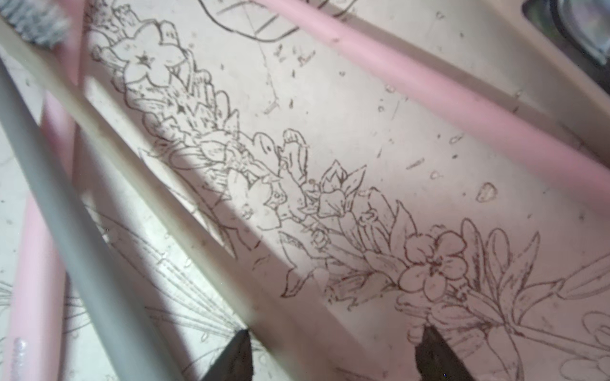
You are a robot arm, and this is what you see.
Operator: I want to know how far point x=482, y=11 is from the camera.
Robot: 8.3 centimetres
Operator: I want to know how far point x=165, y=28 is from the camera.
Robot: 10.2 centimetres
Operator: I want to know how far point x=474, y=88 is from the camera.
Robot: 9.3 centimetres
Operator: I want to know how far point x=239, y=32 is from the camera.
Robot: 9.9 centimetres
Operator: I want to know how far point x=328, y=19 is from the camera.
Robot: 9.3 centimetres
Operator: I want to know how far point x=596, y=140 is from the camera.
Robot: 8.8 centimetres
